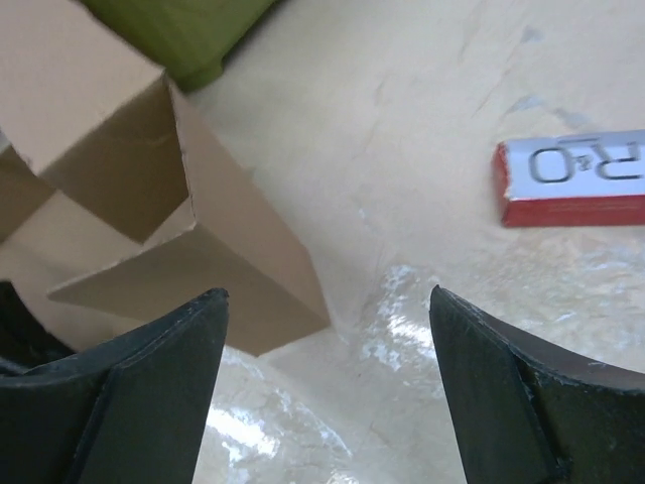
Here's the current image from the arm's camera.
Query: Estimate the camera's range to point (493, 64).
Result: 0.335 meters
Query: Report the point-to-point distance between point (618, 111) and point (493, 64).
Result: 0.103 meters
Query: I need the actual distance from point (266, 345) to point (126, 295), not the on-screen one.
Result: 0.134 meters
Query: Find the real distance, not the image one, between point (9, 230) and point (482, 361).
Result: 0.469 meters
